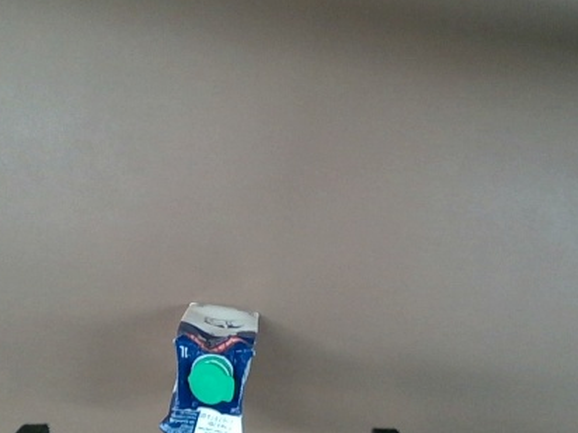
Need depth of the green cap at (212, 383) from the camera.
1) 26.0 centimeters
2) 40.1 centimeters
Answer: 2
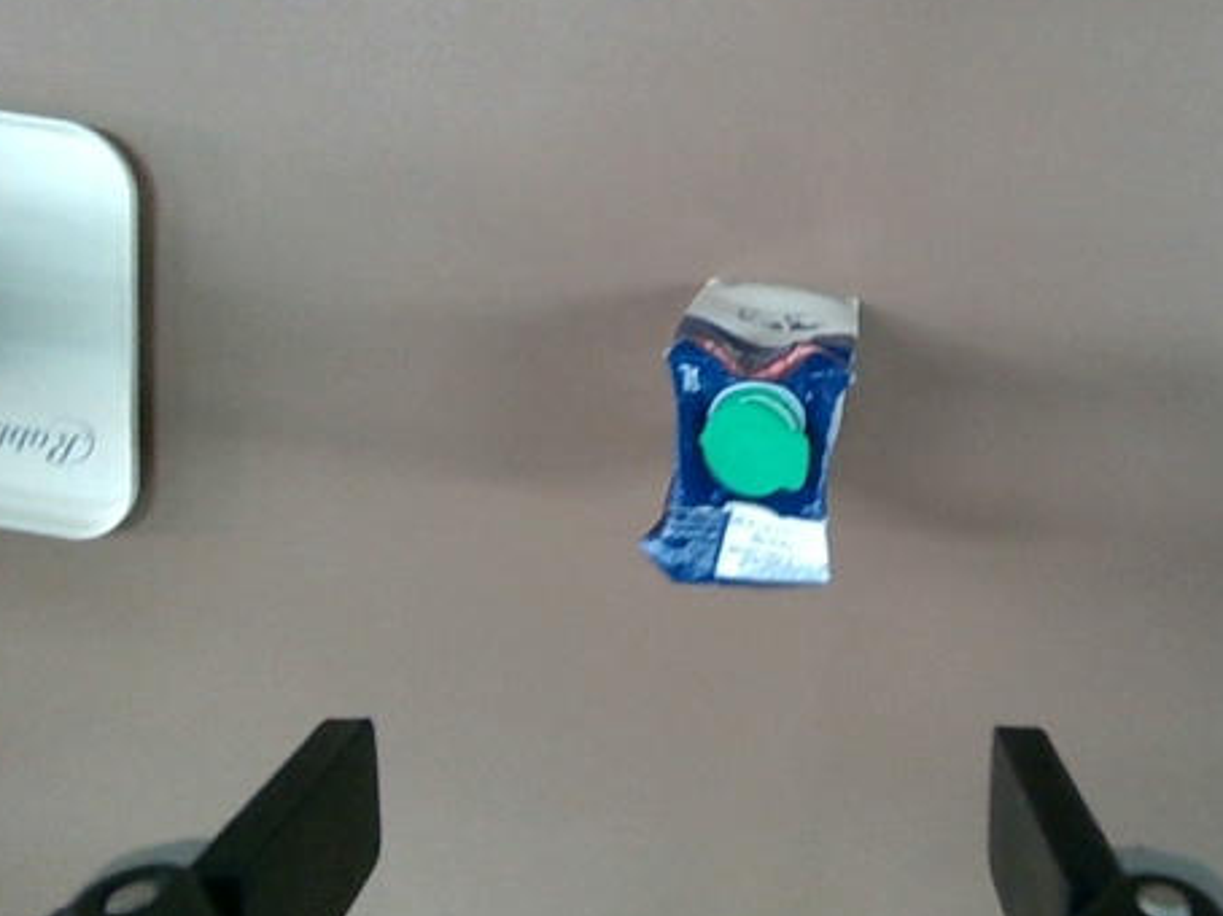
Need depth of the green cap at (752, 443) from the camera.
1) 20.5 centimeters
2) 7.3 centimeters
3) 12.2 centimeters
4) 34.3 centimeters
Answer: 4
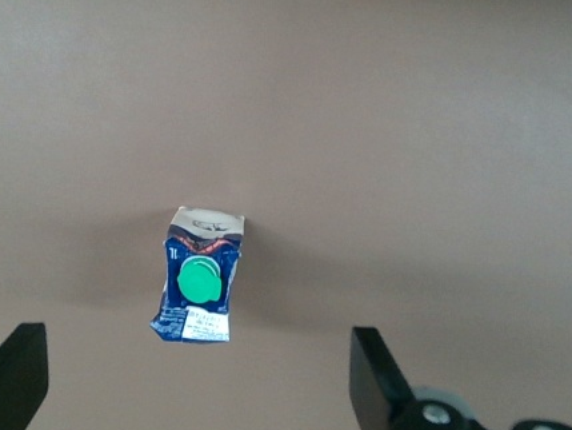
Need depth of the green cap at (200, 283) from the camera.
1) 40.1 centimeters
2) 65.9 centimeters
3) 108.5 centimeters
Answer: 1
